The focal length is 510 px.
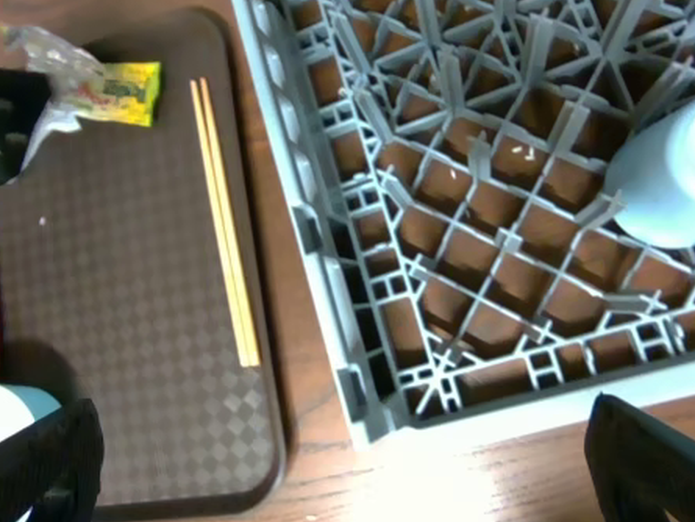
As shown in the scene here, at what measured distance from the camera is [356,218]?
1.210 ft

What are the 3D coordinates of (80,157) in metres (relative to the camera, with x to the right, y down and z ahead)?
(-0.238, -0.093, 0.449)

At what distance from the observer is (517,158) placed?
352mm

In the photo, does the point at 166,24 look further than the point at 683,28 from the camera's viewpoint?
Yes

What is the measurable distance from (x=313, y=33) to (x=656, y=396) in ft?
1.11

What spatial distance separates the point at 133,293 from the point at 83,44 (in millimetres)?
236

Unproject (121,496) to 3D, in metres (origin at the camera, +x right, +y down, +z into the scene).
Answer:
(-0.184, 0.191, 0.411)

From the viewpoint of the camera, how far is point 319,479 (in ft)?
1.23

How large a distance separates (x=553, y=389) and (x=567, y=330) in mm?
41

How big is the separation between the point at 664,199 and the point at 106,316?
1.347 ft

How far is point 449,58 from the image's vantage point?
0.28 meters

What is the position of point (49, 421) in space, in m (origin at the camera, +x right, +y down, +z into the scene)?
(-0.050, 0.027, 0.084)

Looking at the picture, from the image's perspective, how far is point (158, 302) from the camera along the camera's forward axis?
417mm

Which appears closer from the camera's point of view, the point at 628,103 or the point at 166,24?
the point at 628,103

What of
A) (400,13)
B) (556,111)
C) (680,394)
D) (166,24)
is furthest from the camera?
(166,24)

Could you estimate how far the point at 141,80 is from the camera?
433 millimetres

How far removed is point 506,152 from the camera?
35.4cm

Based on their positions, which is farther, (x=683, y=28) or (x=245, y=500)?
(x=245, y=500)

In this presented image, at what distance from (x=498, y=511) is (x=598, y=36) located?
0.32 metres

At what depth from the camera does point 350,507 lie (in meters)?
0.37

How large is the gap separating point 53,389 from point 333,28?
38.0cm

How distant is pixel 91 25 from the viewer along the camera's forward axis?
0.46 meters

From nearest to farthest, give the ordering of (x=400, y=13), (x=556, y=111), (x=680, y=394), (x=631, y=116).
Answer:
(x=680, y=394) → (x=631, y=116) → (x=556, y=111) → (x=400, y=13)
